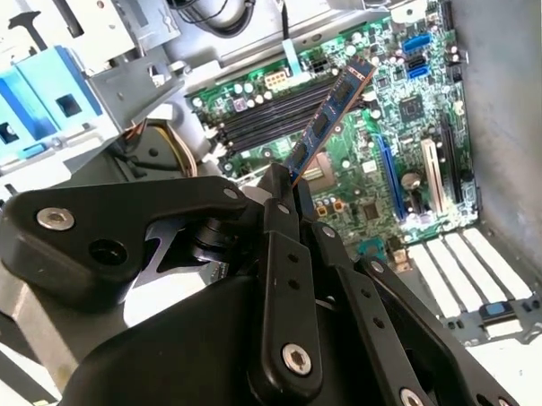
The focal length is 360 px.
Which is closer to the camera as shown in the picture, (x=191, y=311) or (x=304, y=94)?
(x=191, y=311)

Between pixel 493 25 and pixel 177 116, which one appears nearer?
pixel 493 25

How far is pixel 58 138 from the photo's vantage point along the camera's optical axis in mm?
209

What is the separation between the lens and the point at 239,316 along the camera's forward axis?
0.245 ft

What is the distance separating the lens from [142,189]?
0.091 metres

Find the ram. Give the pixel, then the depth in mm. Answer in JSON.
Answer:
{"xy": [335, 104], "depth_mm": 148}

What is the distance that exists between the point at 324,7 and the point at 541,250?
0.279m

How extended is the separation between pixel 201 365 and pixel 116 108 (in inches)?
7.55

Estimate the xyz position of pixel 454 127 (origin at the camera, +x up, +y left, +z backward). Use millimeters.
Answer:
(74, -180, -346)

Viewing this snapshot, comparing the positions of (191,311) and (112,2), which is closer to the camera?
(191,311)

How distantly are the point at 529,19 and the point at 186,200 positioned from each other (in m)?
0.243

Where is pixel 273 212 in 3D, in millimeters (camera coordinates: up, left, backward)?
(-3, -1, -116)

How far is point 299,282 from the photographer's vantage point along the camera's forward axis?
8.4cm

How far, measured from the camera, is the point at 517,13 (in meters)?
0.223

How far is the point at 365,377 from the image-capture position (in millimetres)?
70

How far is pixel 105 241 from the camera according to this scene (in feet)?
0.234

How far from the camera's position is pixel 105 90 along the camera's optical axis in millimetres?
206
